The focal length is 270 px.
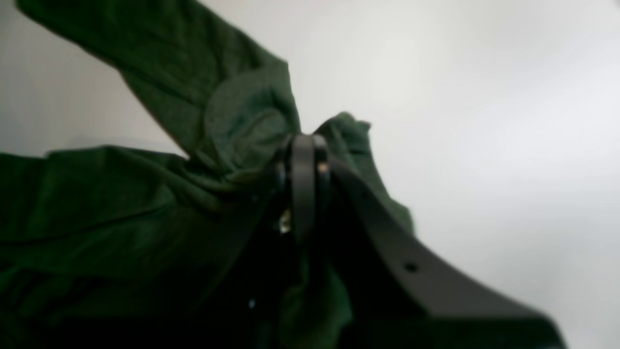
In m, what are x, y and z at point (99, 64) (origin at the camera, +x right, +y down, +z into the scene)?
(-0.182, -0.095, 0.226)

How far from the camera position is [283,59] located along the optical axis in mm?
203

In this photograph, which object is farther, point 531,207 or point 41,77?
point 41,77

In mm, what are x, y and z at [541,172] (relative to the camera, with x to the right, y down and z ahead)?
(147, -2, 167)

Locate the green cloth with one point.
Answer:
(232, 126)

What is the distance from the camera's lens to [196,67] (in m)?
0.193

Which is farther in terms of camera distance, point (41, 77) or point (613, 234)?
point (41, 77)

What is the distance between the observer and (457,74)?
185mm

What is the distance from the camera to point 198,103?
0.613ft

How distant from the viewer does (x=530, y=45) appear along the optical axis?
0.592ft

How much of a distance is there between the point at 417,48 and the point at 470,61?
1.45 inches

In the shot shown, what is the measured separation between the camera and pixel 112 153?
0.186 m

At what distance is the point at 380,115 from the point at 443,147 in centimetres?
4.9

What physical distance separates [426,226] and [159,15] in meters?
0.251

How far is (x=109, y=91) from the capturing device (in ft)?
0.729

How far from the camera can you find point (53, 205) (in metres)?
0.180

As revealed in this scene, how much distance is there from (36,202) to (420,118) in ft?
0.891
